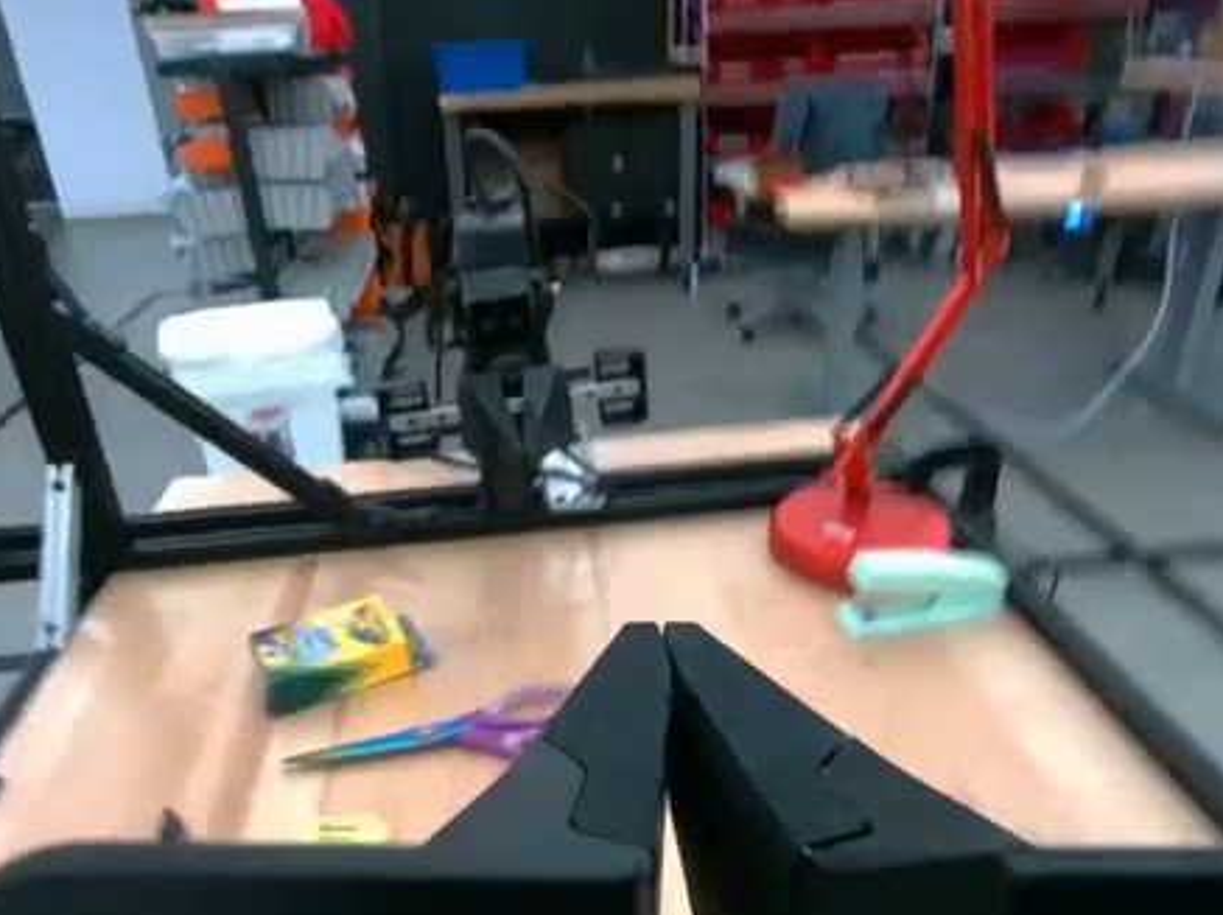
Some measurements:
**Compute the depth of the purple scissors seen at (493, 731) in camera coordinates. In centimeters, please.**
57.9 centimeters.

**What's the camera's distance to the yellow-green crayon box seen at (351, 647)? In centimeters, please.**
Around 63.2 centimeters.

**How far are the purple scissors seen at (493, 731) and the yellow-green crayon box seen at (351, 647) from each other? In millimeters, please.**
I'd say 126 millimeters.

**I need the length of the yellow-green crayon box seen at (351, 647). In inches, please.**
Around 4.1 inches, longest side.

